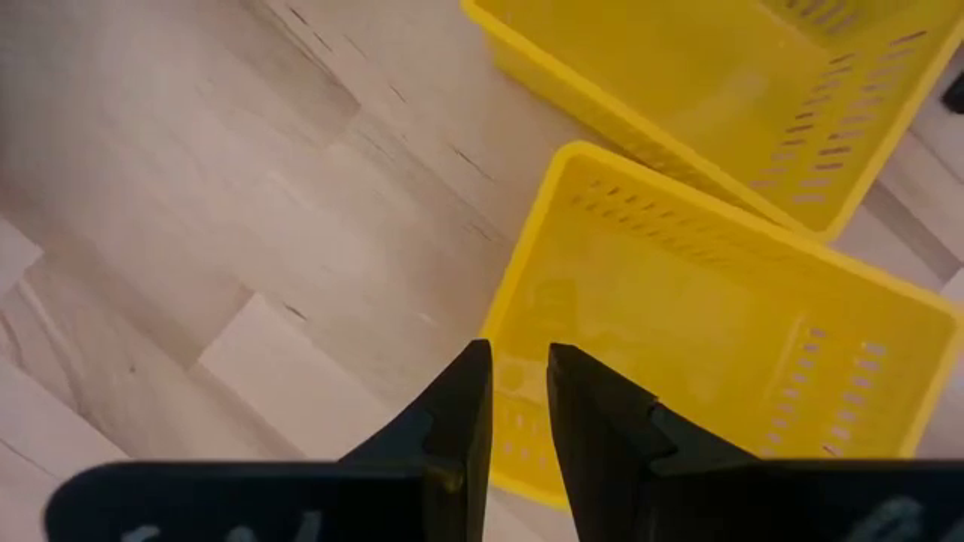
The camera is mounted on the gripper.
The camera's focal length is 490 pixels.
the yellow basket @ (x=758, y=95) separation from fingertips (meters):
0.186
